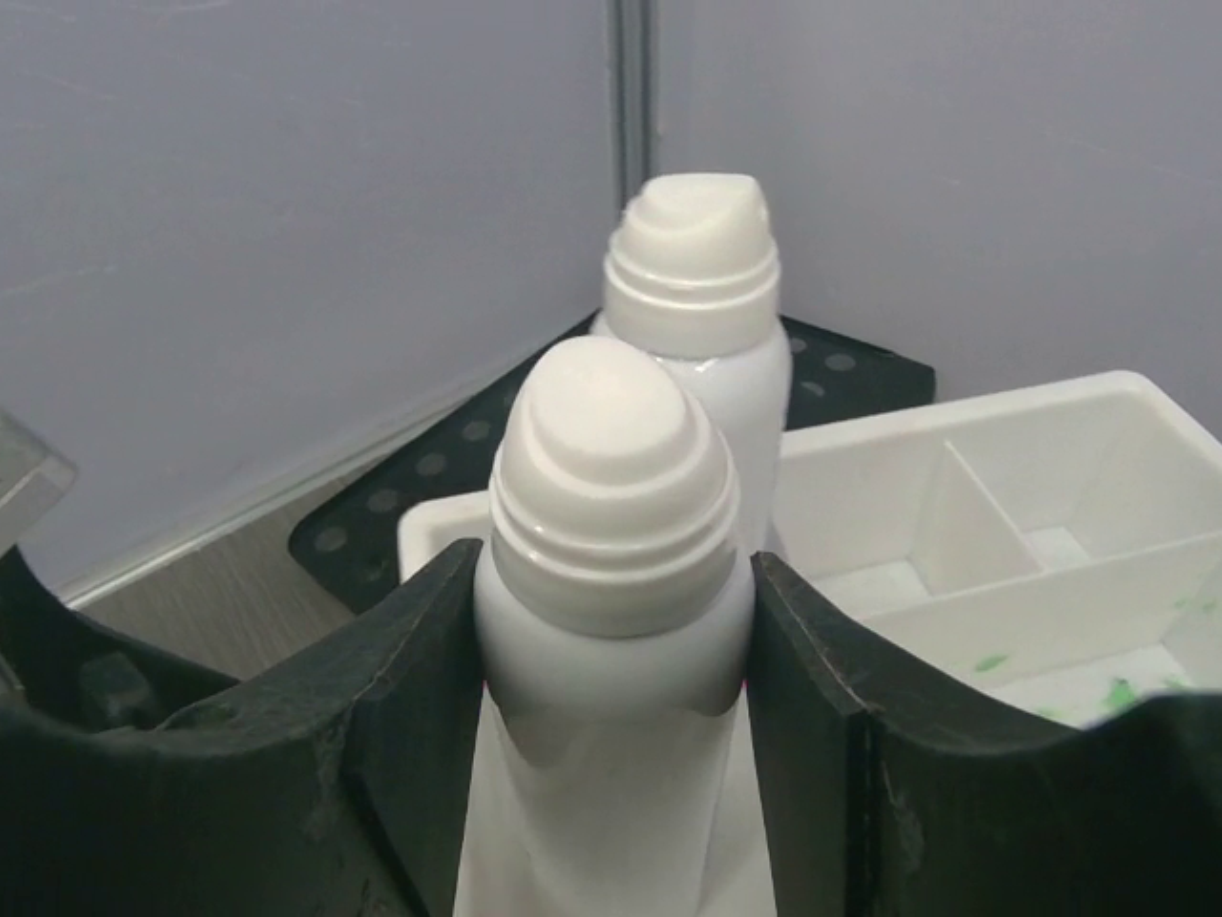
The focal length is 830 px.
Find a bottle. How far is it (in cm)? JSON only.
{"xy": [615, 574], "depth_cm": 10.2}
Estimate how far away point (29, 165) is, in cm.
45.8
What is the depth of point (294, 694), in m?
0.081
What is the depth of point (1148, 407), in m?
0.250
